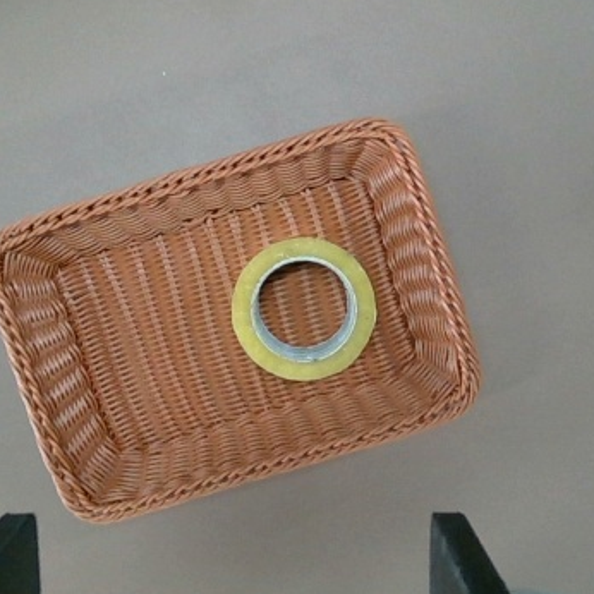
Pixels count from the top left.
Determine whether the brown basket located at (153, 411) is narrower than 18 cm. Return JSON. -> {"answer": false}
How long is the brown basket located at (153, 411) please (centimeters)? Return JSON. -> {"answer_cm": 34}
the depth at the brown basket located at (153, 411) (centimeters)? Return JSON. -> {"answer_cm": 57}
